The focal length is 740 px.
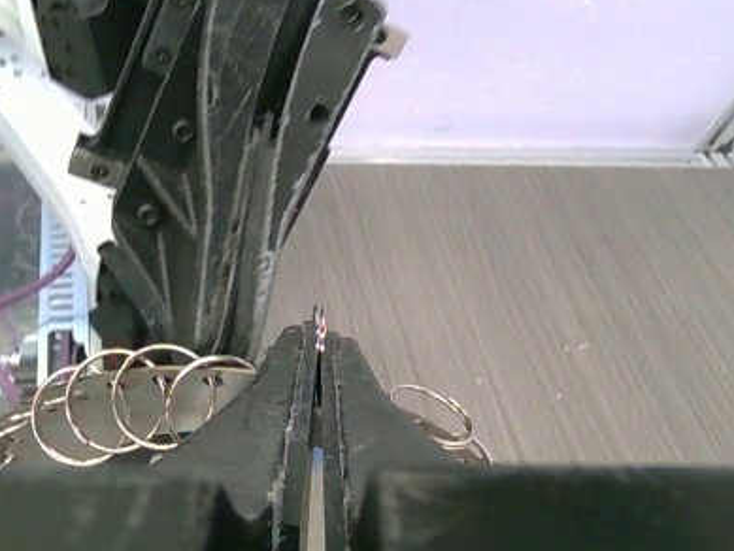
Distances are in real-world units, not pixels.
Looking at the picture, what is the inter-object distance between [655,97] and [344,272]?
0.494m

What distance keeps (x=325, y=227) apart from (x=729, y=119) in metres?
0.592

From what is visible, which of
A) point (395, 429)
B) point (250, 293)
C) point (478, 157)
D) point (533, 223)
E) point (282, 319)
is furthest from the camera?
point (478, 157)

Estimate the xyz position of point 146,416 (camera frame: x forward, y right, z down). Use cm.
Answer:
(15.7, -4.7, 3.0)

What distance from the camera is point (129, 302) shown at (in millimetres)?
451

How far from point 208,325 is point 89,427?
0.039 metres

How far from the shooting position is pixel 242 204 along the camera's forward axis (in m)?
0.198

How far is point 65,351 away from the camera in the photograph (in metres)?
0.565

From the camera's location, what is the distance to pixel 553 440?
2.046 feet

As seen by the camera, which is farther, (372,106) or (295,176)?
(372,106)

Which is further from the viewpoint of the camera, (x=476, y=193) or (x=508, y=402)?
(x=476, y=193)

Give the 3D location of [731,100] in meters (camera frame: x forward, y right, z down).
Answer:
(0.955, 0.463, -0.223)

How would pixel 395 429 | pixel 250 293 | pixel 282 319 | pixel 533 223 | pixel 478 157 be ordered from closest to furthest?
pixel 395 429, pixel 250 293, pixel 282 319, pixel 533 223, pixel 478 157

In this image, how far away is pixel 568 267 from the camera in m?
0.760

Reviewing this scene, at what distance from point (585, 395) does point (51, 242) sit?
48.3cm

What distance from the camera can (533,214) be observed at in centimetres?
79.9

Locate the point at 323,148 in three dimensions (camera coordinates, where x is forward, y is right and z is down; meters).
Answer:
(0.218, -0.013, -0.038)

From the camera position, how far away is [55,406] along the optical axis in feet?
0.534

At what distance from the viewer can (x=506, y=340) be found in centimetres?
67.9

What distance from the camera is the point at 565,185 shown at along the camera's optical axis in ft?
2.767

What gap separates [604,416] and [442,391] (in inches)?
5.78

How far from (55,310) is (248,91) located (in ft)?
1.466

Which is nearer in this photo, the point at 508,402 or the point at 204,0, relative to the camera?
the point at 204,0
